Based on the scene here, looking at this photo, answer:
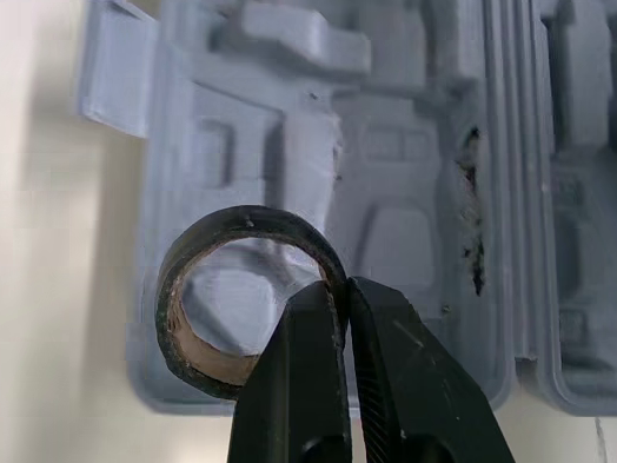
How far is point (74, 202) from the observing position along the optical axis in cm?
15.4

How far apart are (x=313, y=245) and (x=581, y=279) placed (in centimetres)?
13.5

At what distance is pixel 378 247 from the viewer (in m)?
0.162

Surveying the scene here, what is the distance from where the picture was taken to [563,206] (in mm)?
180

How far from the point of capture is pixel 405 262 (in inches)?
6.44

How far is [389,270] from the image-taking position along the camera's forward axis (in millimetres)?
162

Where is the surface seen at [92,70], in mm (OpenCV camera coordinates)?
(-65, -49, 140)

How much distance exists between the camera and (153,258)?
0.141 metres

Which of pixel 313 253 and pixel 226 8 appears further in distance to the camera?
pixel 226 8

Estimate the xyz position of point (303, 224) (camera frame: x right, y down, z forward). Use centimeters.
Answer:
(-0.1, -0.1, 9.2)

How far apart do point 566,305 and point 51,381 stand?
0.598 ft

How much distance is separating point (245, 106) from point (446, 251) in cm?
8.8

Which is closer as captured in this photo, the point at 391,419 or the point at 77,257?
the point at 391,419

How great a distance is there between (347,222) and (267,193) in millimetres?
29

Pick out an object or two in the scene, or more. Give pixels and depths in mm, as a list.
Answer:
- black tape roll (226,220): 87 mm
- moulded tray (390,140): 171 mm

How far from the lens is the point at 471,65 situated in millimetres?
177

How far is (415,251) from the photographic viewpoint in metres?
0.165

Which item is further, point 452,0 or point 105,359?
point 452,0
